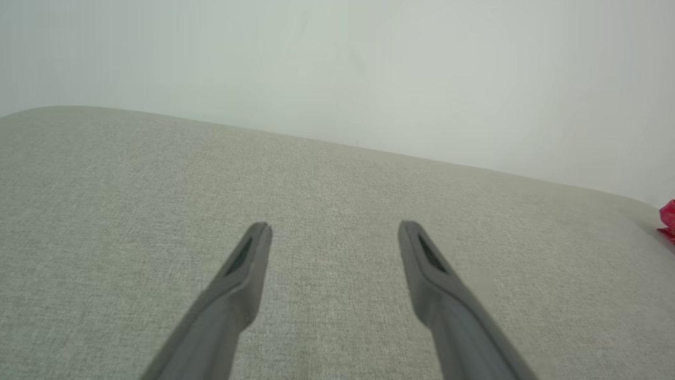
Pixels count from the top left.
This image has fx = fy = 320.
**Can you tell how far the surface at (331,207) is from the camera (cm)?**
I'd estimate 27.5cm.

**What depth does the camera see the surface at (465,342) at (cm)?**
I'd estimate 6.5cm.

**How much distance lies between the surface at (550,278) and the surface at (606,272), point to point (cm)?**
Looks like 7.8cm.

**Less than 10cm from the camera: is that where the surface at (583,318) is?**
no

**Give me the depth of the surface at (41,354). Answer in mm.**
Looks like 139mm.

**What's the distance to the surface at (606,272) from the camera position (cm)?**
Maybe 29.6cm.

